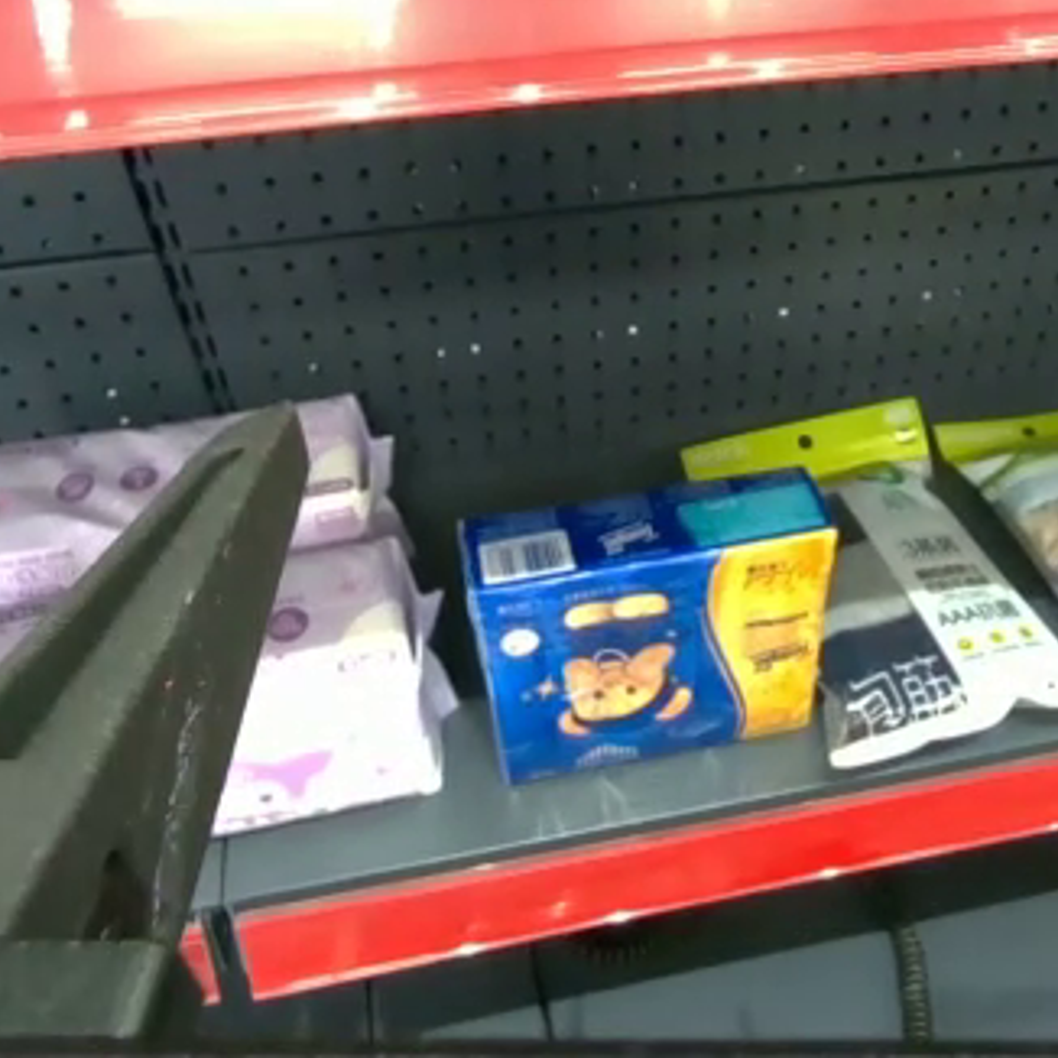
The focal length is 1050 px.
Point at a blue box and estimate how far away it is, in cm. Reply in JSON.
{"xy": [647, 592], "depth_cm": 46.0}
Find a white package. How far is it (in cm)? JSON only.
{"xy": [352, 702], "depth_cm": 47.6}
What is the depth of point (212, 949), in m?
0.470
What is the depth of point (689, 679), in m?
0.505
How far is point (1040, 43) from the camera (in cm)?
23.9
